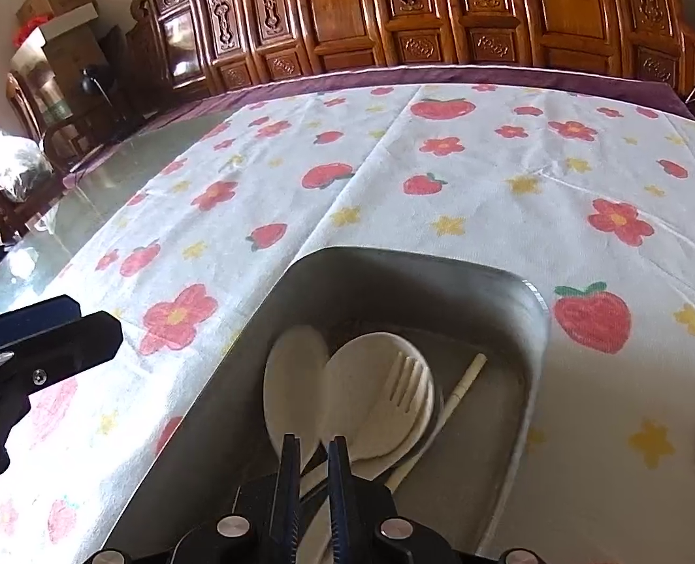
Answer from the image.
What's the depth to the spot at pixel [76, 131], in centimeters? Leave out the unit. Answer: 134.5
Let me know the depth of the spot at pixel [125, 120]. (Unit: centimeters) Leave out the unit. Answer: 148.0
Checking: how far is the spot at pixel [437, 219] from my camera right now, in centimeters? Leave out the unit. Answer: 29.0
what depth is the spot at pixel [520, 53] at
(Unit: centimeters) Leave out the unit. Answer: 93.1
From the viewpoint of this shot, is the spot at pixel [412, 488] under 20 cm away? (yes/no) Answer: yes
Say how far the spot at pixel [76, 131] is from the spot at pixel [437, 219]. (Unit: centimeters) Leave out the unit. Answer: 171.1
